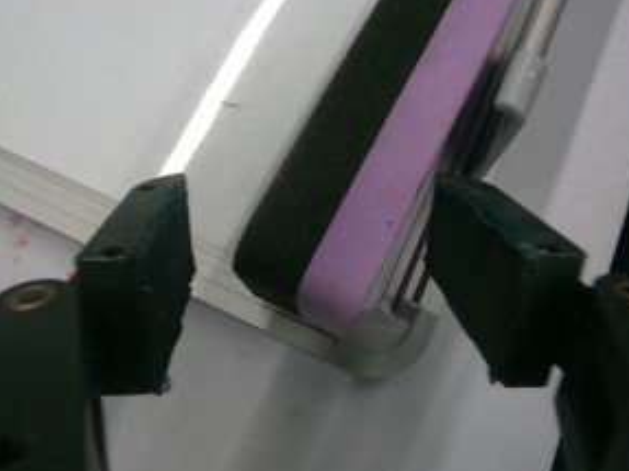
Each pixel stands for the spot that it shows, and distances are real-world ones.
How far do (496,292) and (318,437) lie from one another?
0.265ft

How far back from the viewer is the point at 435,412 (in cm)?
14.3

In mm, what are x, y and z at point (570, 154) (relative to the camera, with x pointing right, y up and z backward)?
(85, 27, -164)

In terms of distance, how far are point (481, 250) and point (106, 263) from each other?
0.07 meters

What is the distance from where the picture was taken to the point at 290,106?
0.16 m

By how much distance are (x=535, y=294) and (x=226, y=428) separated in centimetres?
10.2

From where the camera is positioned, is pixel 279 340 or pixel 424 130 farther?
pixel 279 340

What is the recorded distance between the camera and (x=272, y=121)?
0.16 metres

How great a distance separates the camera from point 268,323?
139mm

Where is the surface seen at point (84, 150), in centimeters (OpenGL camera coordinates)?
(-7.8, 2.9, -15.7)

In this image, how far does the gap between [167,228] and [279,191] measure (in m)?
0.03

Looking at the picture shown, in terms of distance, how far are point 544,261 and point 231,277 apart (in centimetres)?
9.2

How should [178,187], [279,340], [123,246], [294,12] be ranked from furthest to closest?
[294,12] > [279,340] > [178,187] > [123,246]

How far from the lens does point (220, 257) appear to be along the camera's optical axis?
14.5 cm

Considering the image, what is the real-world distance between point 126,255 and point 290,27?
0.12 metres

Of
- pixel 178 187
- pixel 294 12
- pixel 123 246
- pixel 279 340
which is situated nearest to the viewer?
pixel 123 246

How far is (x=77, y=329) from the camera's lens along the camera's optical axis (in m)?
0.07

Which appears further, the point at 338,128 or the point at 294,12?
the point at 294,12

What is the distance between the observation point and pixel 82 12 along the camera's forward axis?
171 mm

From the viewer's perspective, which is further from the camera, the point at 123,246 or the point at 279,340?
the point at 279,340

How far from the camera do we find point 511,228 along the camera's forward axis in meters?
0.08

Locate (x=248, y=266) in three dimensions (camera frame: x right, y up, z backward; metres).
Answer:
(-0.015, -0.007, -0.110)

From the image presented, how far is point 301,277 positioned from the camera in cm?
10.6
